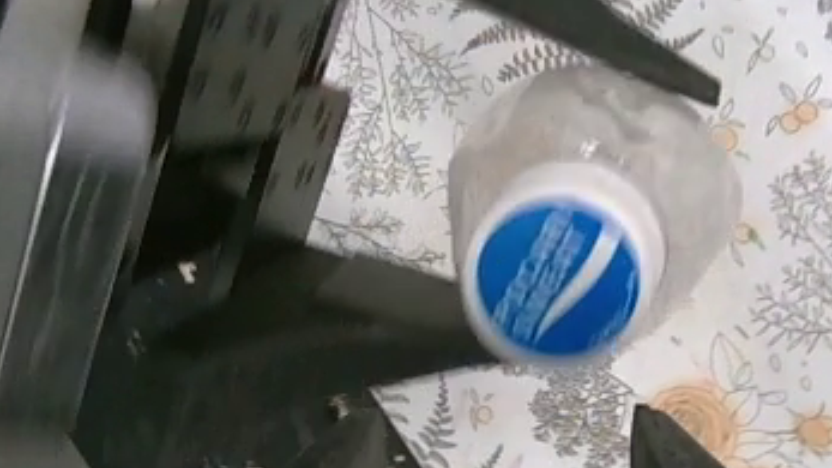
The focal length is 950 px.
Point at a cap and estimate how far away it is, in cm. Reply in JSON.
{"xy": [567, 250], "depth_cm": 14.1}
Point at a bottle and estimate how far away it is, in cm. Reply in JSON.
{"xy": [593, 183], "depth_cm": 14.1}
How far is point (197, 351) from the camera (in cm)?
14.9
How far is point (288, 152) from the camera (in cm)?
19.1
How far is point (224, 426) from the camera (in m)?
0.158
